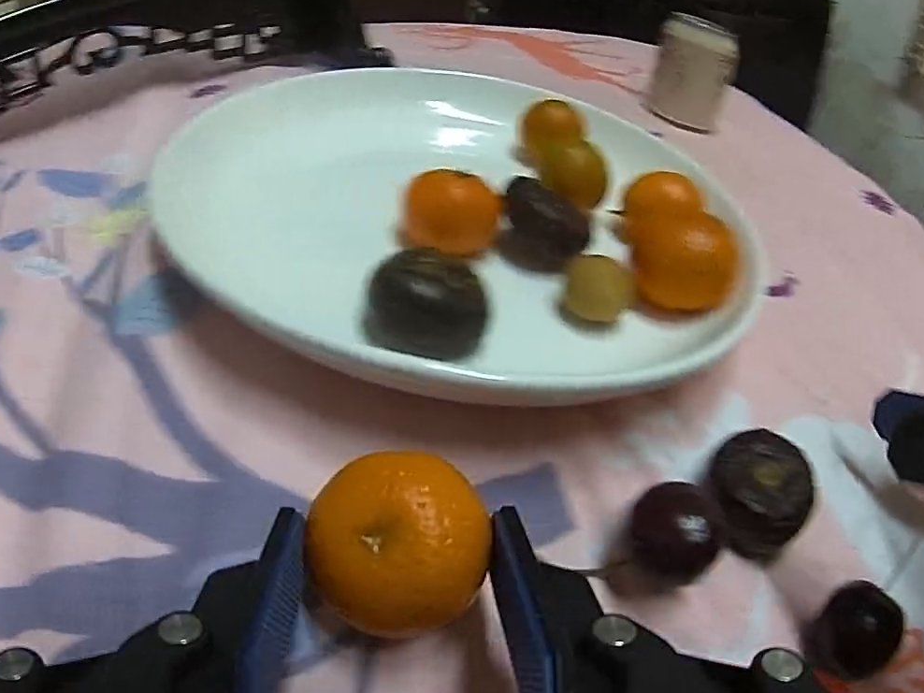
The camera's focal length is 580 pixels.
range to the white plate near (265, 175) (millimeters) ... 251
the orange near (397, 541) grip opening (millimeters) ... 38
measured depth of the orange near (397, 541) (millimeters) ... 107
